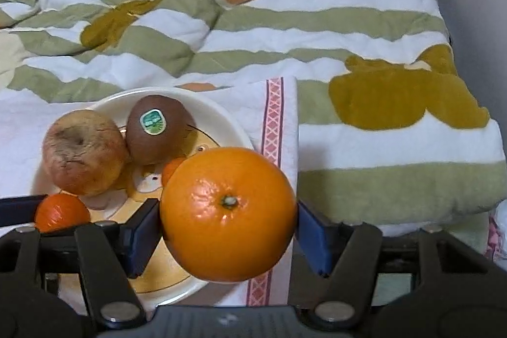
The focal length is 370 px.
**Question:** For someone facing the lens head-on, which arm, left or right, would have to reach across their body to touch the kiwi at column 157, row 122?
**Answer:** Left.

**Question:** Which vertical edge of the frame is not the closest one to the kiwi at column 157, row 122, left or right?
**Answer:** Right.

